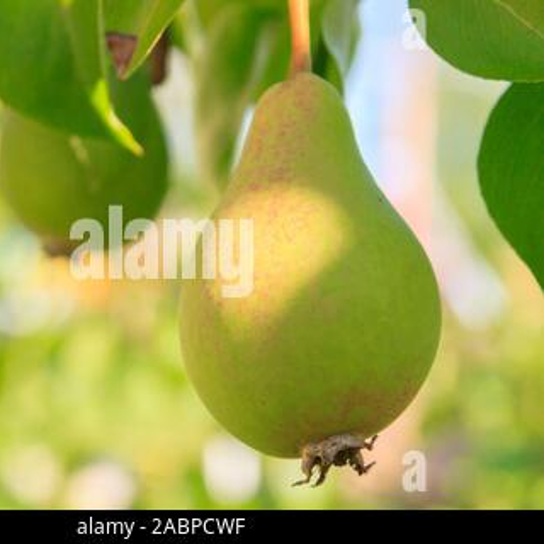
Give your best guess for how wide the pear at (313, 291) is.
5.9 centimetres
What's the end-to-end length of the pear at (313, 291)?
9.3 centimetres
